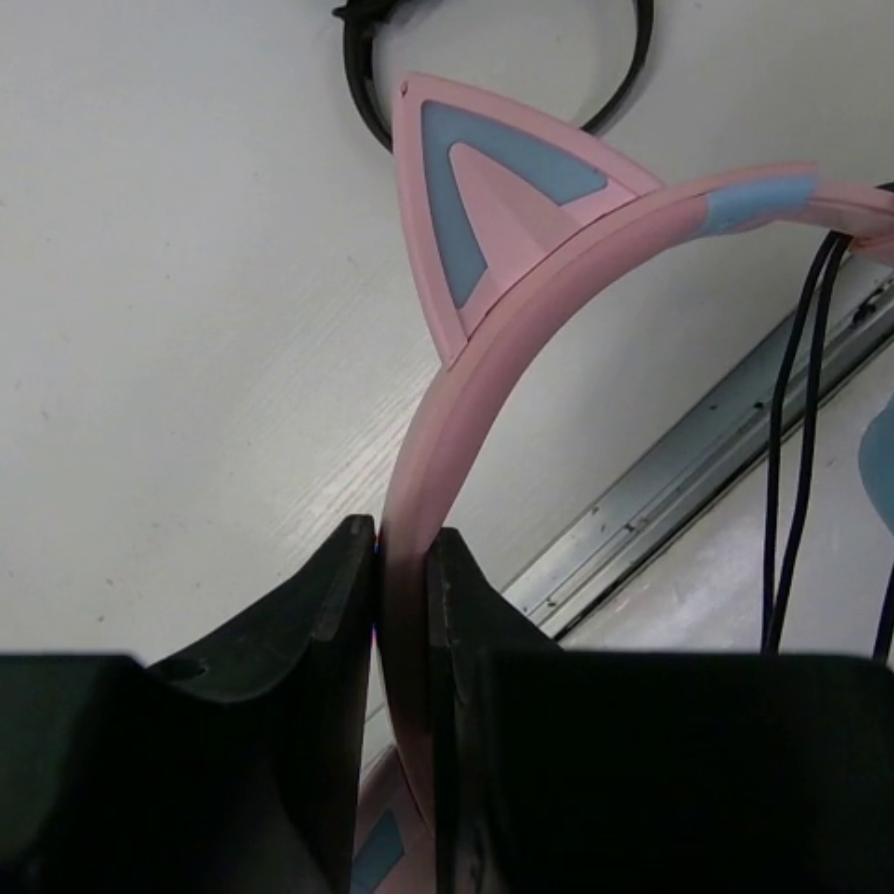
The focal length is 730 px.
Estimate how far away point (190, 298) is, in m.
0.42
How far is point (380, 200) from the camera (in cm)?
39.1
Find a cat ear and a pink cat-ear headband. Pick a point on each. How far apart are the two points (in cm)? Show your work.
Cat ear: at (501, 181), depth ≈ 12.9 cm
Pink cat-ear headband: at (528, 215), depth ≈ 13.0 cm
Gap in the image plane ≈ 0.7 cm
Depth gap = 13.0 - 12.9 = 0.1 cm
Total distance = sqrt(gap in the image plane^2 + depth gap^2) = sqrt(0.7^2 + 0.1^2) = 0.7 cm
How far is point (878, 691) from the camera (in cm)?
3.4
